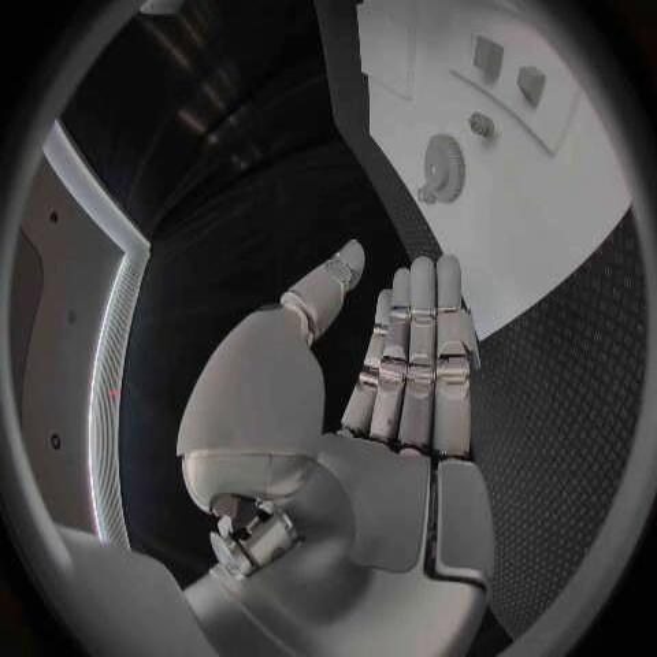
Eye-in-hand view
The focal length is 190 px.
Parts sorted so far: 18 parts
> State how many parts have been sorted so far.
18 parts
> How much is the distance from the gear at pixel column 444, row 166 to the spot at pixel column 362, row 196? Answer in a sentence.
The gear at pixel column 444, row 166 and the spot at pixel column 362, row 196 are 97.3 cm apart.
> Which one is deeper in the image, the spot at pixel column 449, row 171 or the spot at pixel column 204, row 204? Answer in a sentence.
Between the spot at pixel column 204, row 204 and the spot at pixel column 449, row 171, the more distant from the lens is the spot at pixel column 204, row 204.
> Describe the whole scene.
A wide-angle view looks along a grey robotic hand with its fingers extended. Beyond the fingertips is a white surface holding a toothed, gear-like disc, a small ridged cylinder and two small blocks. A dark area lies to the left, next to a pale panel edged with a bright strip.
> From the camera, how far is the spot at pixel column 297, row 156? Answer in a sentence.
The spot at pixel column 297, row 156 sits 113.2 cm from the camera.
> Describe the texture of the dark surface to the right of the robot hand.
A regular grid of small raised or woven dots
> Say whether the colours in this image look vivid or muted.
Muted, nearly greyscale
